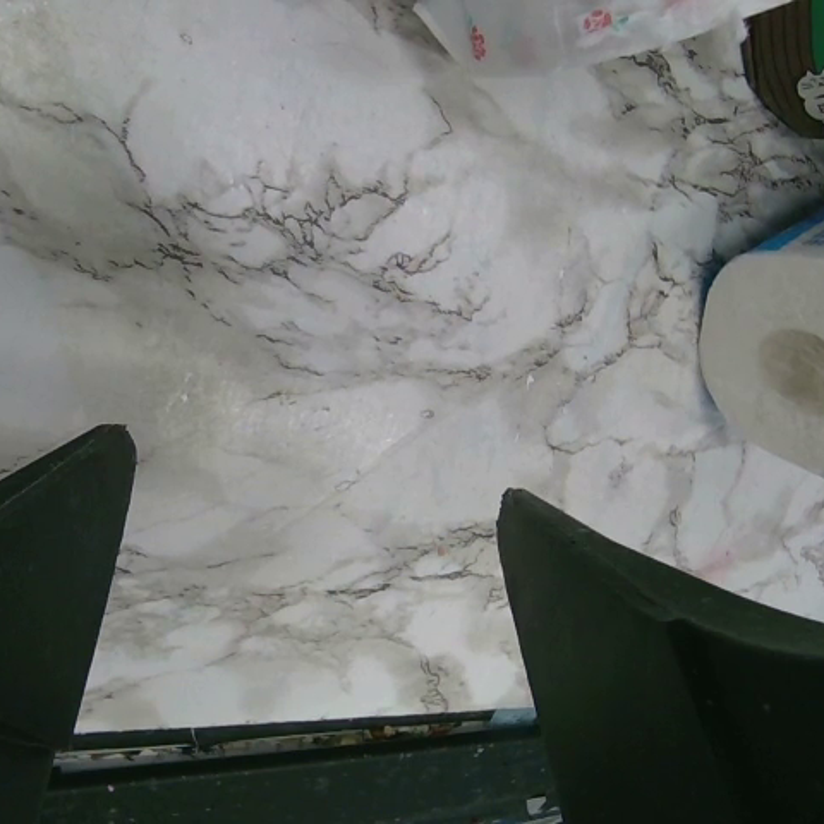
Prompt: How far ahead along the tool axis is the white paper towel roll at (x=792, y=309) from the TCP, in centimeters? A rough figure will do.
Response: 13 centimeters

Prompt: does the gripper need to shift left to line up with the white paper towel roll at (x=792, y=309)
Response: no

